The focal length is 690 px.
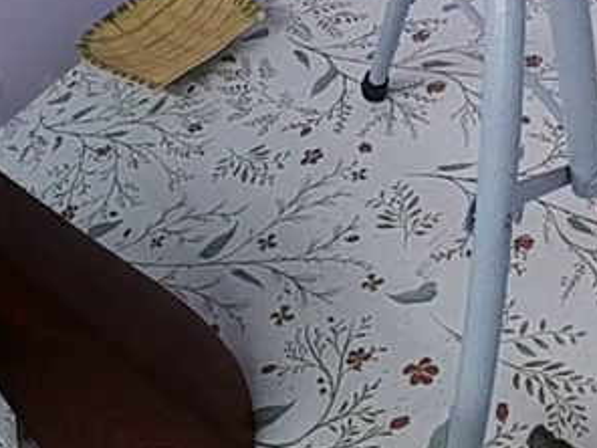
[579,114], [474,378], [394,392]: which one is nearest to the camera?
[474,378]

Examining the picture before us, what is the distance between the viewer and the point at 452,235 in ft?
1.291

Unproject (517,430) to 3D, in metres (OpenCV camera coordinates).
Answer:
(0.101, 0.096, 0.299)

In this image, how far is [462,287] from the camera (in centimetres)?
36.5

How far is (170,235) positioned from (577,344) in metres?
0.284

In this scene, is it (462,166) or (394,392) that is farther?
(462,166)

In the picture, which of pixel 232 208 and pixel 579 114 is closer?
pixel 579 114

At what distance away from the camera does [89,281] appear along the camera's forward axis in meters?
0.276

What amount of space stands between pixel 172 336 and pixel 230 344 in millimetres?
84

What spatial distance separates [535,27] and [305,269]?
0.266 m

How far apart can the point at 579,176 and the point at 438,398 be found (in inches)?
5.05

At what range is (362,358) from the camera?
0.358 m

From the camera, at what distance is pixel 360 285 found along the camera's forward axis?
0.392 metres

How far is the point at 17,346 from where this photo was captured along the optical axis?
255 mm

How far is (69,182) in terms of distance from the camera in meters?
0.574

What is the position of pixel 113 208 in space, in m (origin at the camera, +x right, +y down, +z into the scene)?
(-0.144, -0.011, 0.524)

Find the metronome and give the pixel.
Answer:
[79, 370]

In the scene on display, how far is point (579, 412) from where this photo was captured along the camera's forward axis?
0.292 meters
